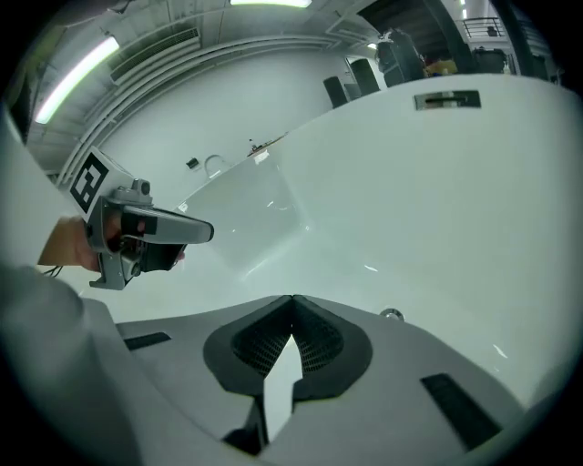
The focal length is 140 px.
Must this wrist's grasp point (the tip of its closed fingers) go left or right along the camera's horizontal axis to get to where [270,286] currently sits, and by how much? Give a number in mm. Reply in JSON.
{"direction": "left", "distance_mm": 103}

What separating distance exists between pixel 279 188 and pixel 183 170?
2146 millimetres

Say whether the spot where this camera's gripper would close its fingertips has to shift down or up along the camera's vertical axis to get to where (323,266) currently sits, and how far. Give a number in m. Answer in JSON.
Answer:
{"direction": "down", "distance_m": 0.108}

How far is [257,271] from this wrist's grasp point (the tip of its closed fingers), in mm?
613

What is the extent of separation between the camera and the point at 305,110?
2270mm

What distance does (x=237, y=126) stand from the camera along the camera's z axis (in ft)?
6.272

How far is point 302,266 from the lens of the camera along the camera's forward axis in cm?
61.1

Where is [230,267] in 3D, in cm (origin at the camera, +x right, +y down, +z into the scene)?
(-32.5, 19.9, 66.1)

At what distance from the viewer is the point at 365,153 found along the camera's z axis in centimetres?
28.7

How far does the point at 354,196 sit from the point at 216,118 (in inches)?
102.37

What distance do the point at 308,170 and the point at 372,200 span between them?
273 mm

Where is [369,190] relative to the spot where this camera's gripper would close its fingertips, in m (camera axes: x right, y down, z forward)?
(0.208, -0.154, 0.225)

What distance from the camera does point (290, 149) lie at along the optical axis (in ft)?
1.755

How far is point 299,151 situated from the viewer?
0.493 metres

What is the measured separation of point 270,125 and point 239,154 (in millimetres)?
785

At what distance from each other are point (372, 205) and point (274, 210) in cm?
45.9

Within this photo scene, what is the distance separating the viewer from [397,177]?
250 millimetres

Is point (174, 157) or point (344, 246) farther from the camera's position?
point (174, 157)

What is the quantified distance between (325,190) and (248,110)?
2.520 meters

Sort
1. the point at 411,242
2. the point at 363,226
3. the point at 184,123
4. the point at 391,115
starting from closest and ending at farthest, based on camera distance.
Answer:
1. the point at 391,115
2. the point at 411,242
3. the point at 363,226
4. the point at 184,123

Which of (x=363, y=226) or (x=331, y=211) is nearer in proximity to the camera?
(x=363, y=226)

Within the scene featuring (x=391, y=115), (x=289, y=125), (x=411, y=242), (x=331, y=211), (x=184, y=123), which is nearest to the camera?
(x=391, y=115)

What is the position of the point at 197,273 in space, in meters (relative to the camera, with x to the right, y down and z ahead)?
(-0.482, 0.225, 0.588)

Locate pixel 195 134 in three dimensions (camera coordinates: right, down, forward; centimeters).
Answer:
(-157.1, -151.2, 166.1)

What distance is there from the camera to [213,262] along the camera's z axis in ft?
2.036

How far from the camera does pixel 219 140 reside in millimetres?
1874

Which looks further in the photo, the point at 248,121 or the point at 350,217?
the point at 248,121
